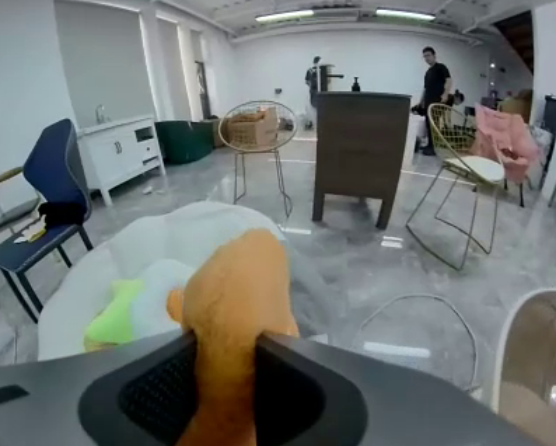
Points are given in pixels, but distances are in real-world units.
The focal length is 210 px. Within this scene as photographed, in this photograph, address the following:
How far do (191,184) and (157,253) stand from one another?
152.6 cm

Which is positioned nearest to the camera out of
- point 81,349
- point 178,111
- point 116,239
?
point 81,349

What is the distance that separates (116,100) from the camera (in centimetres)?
199.8

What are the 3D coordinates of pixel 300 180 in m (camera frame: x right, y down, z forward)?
(0.220, -0.408, 2.044)

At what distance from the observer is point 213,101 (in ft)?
13.576

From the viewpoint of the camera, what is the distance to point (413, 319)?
2.493 feet

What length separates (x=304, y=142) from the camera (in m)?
3.706

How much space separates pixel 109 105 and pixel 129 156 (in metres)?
0.878

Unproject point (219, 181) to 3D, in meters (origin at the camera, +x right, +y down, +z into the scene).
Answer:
(-0.592, -0.430, 2.088)

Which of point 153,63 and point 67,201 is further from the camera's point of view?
point 153,63

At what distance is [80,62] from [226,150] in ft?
8.141

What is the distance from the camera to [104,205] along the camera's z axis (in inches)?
67.70

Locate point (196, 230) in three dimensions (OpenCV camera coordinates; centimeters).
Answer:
(-29.6, 2.8, 73.7)

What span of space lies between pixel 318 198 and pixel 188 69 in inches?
155.30

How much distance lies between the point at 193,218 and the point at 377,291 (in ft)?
2.720

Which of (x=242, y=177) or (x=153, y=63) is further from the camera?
(x=153, y=63)

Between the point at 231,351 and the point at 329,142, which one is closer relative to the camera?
the point at 231,351

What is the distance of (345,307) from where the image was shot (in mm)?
821

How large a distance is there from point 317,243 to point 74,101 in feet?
9.019

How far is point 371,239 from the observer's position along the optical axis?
121.3 centimetres

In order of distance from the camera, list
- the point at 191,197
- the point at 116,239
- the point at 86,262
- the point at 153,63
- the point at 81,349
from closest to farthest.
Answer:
1. the point at 81,349
2. the point at 86,262
3. the point at 116,239
4. the point at 191,197
5. the point at 153,63

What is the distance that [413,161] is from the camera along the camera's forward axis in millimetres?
2605

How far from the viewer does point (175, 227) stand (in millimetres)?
752
